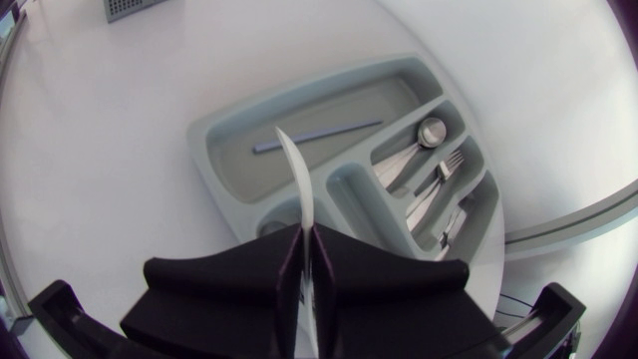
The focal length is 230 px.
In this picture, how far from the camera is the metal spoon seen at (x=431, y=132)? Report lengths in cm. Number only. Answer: 30.0
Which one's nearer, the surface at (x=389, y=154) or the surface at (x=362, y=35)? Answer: surface at (x=389, y=154)
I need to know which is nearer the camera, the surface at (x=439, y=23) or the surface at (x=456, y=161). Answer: surface at (x=456, y=161)
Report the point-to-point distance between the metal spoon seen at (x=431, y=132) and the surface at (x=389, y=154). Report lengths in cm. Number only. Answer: 9.3
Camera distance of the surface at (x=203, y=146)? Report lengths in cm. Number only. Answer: 16.1
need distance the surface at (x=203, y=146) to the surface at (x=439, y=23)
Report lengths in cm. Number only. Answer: 60.7
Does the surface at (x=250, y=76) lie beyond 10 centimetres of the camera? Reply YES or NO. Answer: YES
